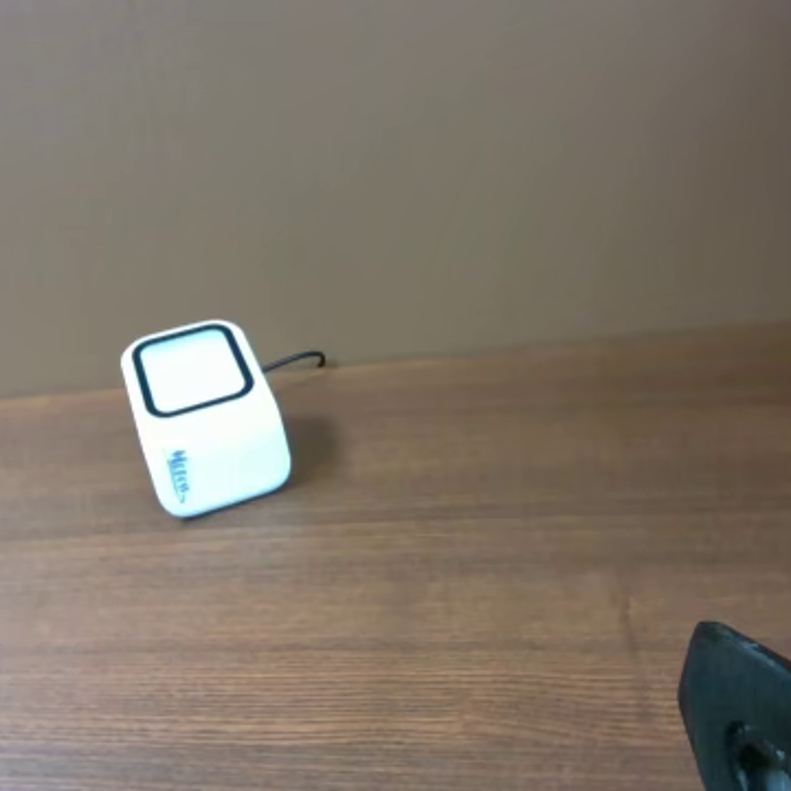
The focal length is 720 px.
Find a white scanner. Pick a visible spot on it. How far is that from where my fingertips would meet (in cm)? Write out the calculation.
Where the fingertips would meet: pixel (336, 655), depth ~ 9.5 cm
White scanner: pixel (205, 409), depth ~ 45.7 cm
Forward = object depth - fingertip depth = 45.7 - 9.5 = 36.2 cm
Right of the fingertips ~ -8.5 cm
Down from the fingertips ~ -2.5 cm
Straight-line distance = sqrt(forward**2 + right**2 + down**2) = sqrt(36.2**2 + (-8.5)**2 + (-2.5)**2) = 37.3 cm
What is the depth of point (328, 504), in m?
0.449
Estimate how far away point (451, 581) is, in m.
0.370
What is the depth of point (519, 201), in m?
0.554
